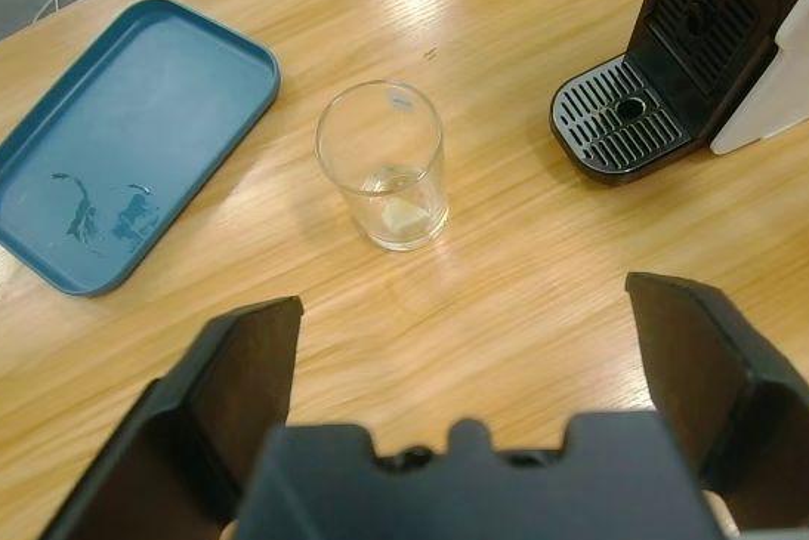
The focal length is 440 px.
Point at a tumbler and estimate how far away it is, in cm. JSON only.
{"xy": [382, 164], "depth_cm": 33.3}
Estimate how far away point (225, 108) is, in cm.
35.0
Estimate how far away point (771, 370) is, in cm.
7.3
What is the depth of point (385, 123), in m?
0.29
